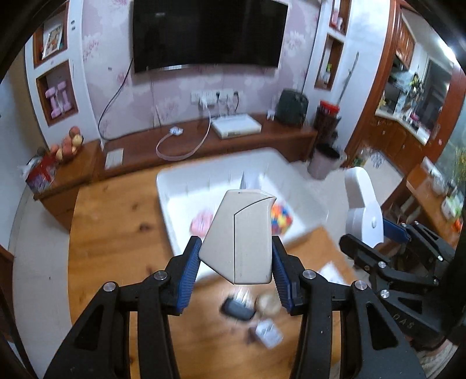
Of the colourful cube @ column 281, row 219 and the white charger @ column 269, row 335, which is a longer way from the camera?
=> The colourful cube
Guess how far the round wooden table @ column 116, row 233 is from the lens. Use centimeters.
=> 34.4 centimeters
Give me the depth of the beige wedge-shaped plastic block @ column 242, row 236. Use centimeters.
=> 9.7 centimeters
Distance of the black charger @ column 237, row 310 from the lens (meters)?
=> 0.257 meters
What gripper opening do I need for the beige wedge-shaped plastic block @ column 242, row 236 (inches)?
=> 1.5 inches
